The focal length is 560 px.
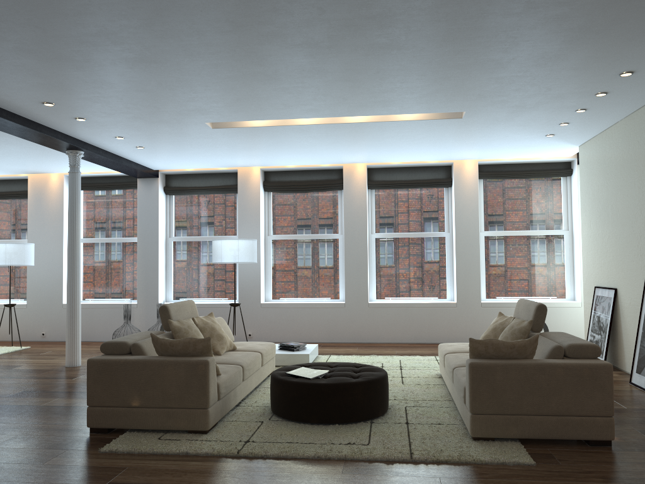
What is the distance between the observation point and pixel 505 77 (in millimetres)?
5080

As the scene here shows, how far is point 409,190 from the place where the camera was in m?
9.73

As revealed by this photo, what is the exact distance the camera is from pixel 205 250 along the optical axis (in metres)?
10.1

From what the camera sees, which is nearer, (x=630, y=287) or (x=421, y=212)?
(x=630, y=287)

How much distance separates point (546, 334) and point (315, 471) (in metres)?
2.41

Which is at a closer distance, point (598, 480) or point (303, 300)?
point (598, 480)

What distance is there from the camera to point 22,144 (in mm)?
7570

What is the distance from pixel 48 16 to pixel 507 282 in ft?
25.8

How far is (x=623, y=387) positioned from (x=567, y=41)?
12.0ft

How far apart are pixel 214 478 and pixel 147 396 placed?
1.16m

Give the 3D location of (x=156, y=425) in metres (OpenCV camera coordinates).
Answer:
(-1.28, 1.41, 4.32)

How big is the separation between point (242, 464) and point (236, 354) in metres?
2.19

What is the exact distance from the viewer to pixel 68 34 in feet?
13.3

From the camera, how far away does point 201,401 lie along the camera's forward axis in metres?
4.29

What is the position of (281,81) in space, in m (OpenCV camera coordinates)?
(-0.37, -1.47, 5.13)

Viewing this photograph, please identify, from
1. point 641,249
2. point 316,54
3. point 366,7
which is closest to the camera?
point 366,7

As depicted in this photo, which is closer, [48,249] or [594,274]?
[594,274]

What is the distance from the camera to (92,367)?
4.40 m

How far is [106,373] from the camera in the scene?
4.39 m

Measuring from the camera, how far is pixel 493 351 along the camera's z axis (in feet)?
13.6

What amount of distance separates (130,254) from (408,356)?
547 centimetres

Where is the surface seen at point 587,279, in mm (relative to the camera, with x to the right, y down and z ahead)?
(3732, 528, 7871)

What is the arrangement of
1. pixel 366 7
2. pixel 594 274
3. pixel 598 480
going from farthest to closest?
pixel 594 274
pixel 366 7
pixel 598 480
